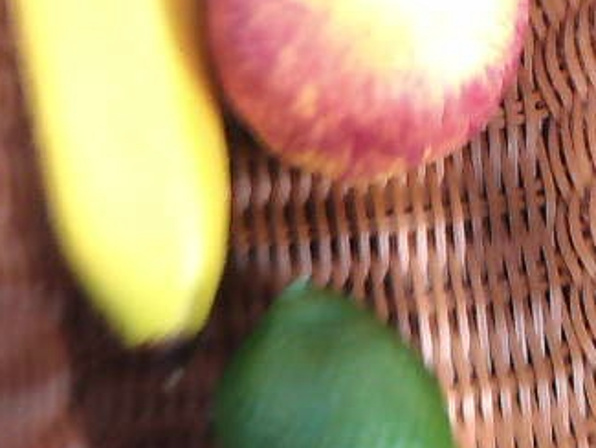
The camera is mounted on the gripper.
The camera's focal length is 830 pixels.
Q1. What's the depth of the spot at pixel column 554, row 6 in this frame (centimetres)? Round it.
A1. 23 cm

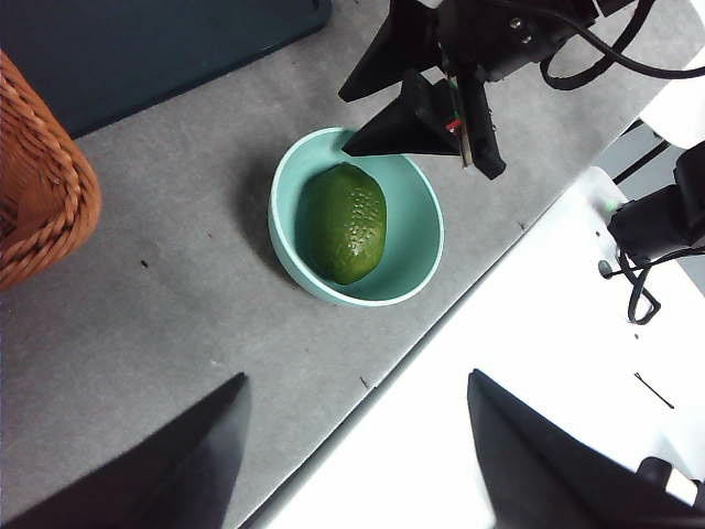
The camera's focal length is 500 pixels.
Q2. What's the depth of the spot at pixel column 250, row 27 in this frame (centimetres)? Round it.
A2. 38 cm

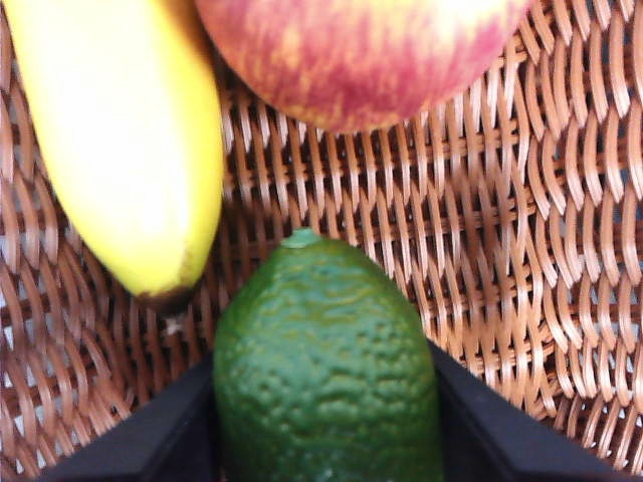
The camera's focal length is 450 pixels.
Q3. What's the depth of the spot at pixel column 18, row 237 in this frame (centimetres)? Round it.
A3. 11 cm

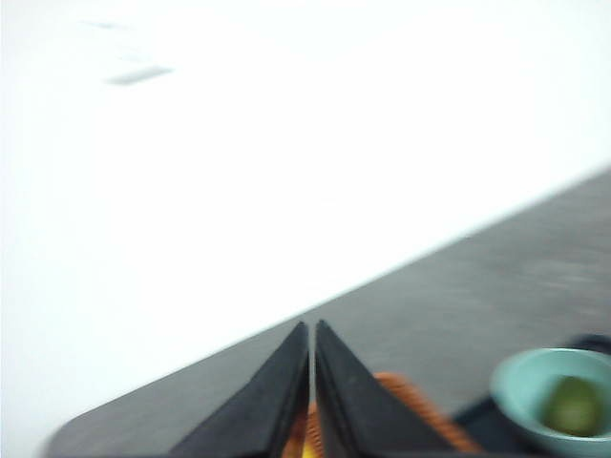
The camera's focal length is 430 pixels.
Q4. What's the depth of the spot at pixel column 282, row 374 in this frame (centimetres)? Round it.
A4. 9 cm

